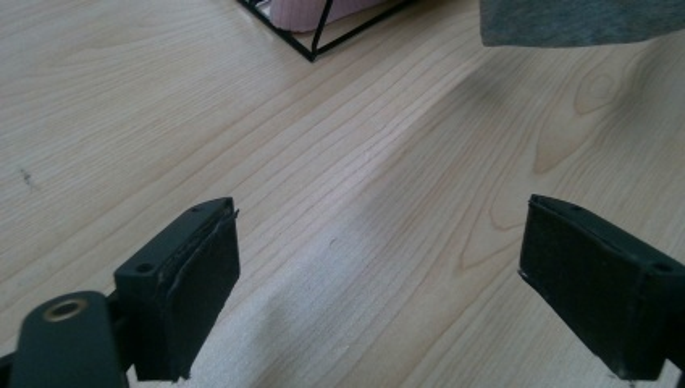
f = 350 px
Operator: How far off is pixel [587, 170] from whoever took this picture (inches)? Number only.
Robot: 7.3
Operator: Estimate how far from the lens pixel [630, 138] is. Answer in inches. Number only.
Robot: 7.8
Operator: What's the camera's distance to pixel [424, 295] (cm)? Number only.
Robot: 15.0
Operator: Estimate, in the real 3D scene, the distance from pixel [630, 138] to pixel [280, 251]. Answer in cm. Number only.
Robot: 20.4
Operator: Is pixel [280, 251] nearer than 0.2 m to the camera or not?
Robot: Yep
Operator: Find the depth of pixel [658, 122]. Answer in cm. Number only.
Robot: 20.5
